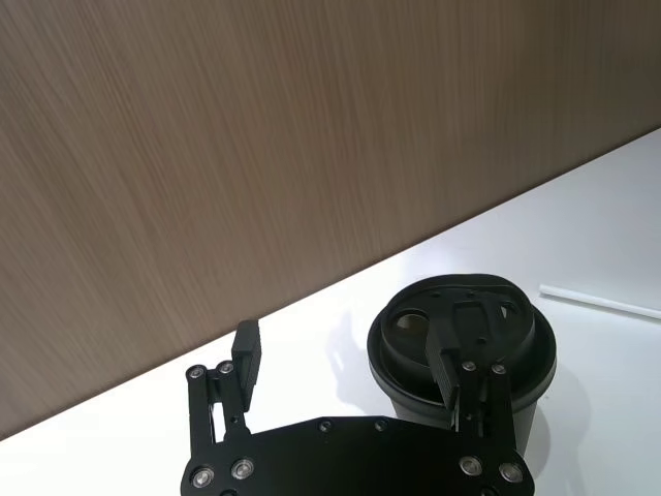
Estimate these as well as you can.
[request] how far is it the point at (363, 158) to the point at (447, 206)
In cm, please. Return JSON.
[reply] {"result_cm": 13.5}
[request] how far is it the point at (185, 386) to the point at (226, 45)
In cm, please. Return JSON.
[reply] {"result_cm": 28.8}
[request] how far is it the point at (349, 283) to the point at (119, 308)
In cm, please. Return JSON.
[reply] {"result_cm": 22.2}
[request] What distance is the point at (119, 308) from the camera at (cm)? Return JSON.
[reply] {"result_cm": 35.3}
[request] How far into the scene is the point at (447, 206), counting from the camera (cm)? Return JSON.
[reply] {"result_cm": 47.9}
